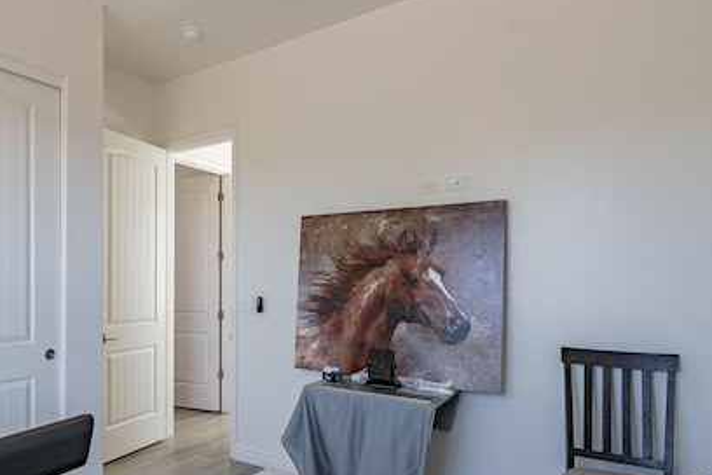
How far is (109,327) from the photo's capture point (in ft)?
10.9

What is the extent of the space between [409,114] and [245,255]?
4.83ft

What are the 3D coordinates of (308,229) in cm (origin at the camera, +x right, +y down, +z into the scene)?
(-33, -4, 329)

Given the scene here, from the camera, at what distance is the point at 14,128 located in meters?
2.38

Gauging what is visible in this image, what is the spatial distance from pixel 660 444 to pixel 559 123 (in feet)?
5.13

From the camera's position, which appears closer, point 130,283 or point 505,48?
point 505,48

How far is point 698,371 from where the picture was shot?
2392 millimetres

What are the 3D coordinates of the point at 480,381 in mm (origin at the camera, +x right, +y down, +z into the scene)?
(633, 763, 2681)

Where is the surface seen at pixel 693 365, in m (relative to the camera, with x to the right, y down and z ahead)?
(1.45, 0.58, 2.40)

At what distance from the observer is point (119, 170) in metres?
3.47

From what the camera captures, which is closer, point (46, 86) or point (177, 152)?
point (46, 86)

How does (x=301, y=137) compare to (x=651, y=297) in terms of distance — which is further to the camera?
(x=301, y=137)

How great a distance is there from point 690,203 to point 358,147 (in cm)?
169

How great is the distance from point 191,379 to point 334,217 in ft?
9.35

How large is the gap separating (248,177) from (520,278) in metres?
1.95

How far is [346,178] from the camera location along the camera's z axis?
3.25 meters

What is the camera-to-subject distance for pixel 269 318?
3.42 m

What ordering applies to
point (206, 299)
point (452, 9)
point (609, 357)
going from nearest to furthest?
point (609, 357) → point (452, 9) → point (206, 299)

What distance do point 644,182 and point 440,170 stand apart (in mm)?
950

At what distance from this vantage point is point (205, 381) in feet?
16.0

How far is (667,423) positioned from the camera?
2.30 meters

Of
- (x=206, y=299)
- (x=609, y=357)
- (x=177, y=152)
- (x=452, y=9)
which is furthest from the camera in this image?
(x=206, y=299)

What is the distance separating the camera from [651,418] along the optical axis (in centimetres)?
233
